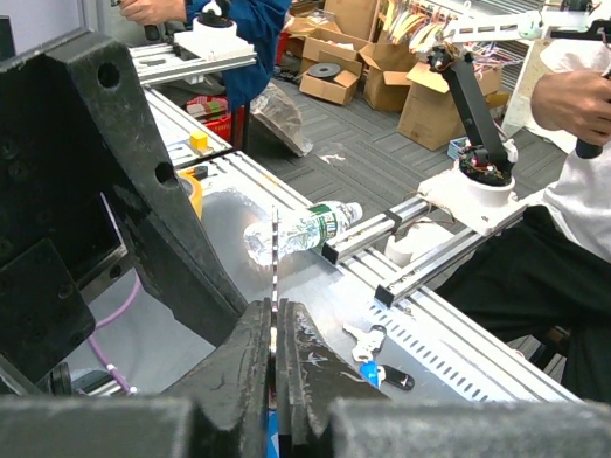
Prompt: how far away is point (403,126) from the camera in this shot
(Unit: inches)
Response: The camera is 119.6 inches from point (403,126).

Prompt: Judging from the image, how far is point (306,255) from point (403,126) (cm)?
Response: Estimated: 240.9 centimetres.

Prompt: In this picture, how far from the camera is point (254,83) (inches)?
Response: 57.1 inches.

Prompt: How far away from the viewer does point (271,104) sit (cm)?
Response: 238.4 centimetres, roughly.

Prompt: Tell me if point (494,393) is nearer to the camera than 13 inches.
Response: No.

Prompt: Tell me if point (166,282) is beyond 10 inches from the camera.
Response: No.

